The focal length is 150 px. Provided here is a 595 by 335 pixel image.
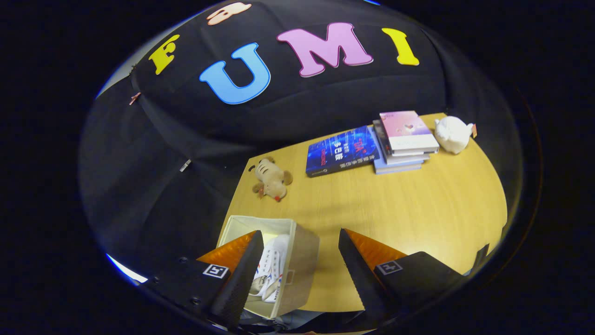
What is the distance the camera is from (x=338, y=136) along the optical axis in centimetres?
61.3

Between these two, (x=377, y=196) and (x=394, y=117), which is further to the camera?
(x=394, y=117)

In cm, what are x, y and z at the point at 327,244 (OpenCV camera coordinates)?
(7.0, 22.0, 37.1)

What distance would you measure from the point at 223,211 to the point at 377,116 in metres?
1.225

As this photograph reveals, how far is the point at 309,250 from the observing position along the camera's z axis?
317 mm

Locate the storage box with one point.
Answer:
[302,260]

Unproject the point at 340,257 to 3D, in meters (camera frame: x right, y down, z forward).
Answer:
(0.097, 0.246, 0.329)

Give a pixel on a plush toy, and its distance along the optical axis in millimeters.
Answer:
[271,179], 579 millimeters

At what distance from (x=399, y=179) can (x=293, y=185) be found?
388 mm

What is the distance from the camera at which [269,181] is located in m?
0.575

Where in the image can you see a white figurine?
(453, 134)

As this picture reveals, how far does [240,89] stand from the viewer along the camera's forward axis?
0.576m

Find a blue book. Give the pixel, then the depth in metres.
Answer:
(341, 151), 0.530 metres

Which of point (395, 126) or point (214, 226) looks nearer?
point (395, 126)

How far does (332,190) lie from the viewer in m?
0.498

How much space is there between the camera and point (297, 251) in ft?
0.875

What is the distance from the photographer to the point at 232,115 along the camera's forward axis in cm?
70.1

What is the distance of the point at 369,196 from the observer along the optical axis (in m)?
0.419

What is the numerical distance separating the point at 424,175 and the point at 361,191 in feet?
0.728

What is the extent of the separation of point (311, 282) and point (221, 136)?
0.944m

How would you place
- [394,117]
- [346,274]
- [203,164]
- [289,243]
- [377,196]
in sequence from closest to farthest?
[289,243]
[346,274]
[377,196]
[394,117]
[203,164]
